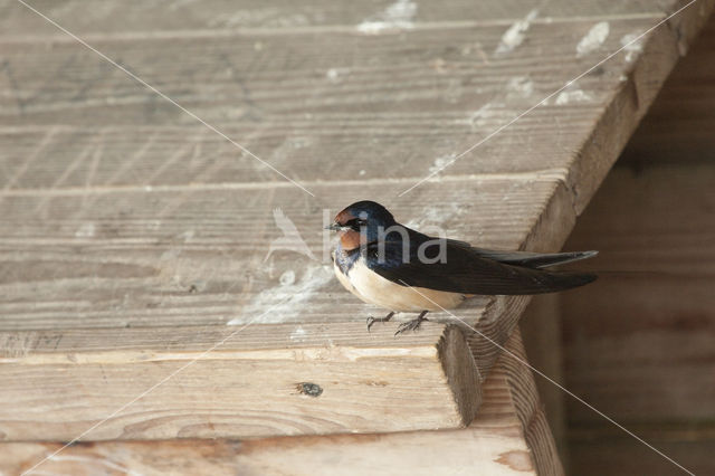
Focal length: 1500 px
What depth would a depth sensor at the camera report for the barn swallow?
A) 33 centimeters
B) 80 centimeters
C) 51 centimeters
D) 124 centimeters

B) 80 centimeters

If I'm looking through this camera, how far away is pixel column 53, row 304?
A) 10 centimeters
B) 44 centimeters
C) 90 centimeters
D) 21 centimeters

C) 90 centimeters

Pixel column 53, row 304 and pixel column 294, row 153: distance?
A) 20 centimeters
B) 37 centimeters

A) 20 centimeters

distance camera pixel column 22, row 85
A) 67 centimeters
B) 201 centimeters
C) 116 centimeters

C) 116 centimeters

the camera and pixel column 288, row 44 more than 50 centimeters apart?
A) Yes
B) No

A) Yes

What is the depth value of pixel column 294, row 153?
A) 101 centimeters
B) 185 centimeters

A) 101 centimeters

Compute the norm of the vector from pixel column 22, row 85 to the barn swallow @ column 434, row 267.
A) 123 centimeters
B) 77 centimeters
C) 31 centimeters
D) 49 centimeters

D) 49 centimeters

